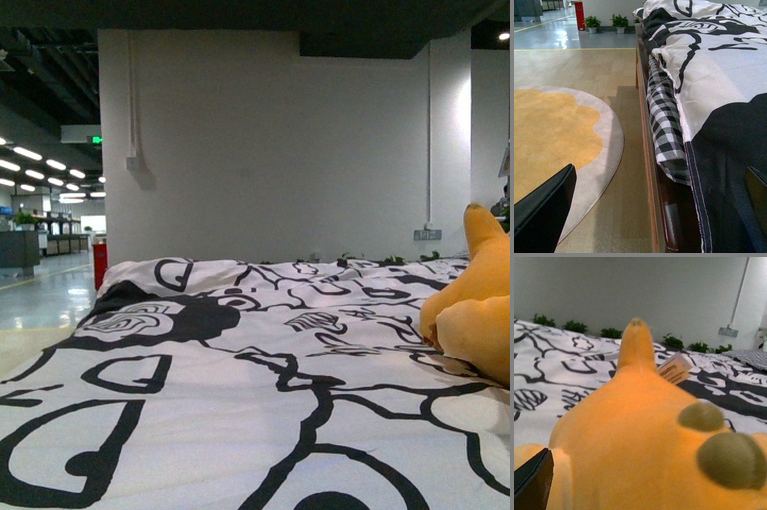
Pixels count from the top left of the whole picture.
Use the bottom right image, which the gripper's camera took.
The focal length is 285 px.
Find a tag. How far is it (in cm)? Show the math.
Pixel: (674, 367)
Edge pixels: (668, 358), (685, 379)
Apparent size = sqrt((685 - 668)^2 + (379 - 358)^2) = 27 px
Physical size ≈ 2.5 cm
Depth = focal length * physical size / apparent size = 285 * 2.5 / 27 = 26.4 cm
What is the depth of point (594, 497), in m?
0.121
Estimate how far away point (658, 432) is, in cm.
11.5
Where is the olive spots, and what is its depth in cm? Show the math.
Pixel: (733, 460)
Edge pixels: (697, 461), (766, 461)
Apparent size = 766 - 697 = 69 px
Physical size ≈ 2.0 cm
Depth = focal length * physical size / apparent size = 285 * 2.0 / 69 = 8.3 cm
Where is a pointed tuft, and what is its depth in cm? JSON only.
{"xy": [637, 343], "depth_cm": 23.8}
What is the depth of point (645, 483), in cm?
10.2
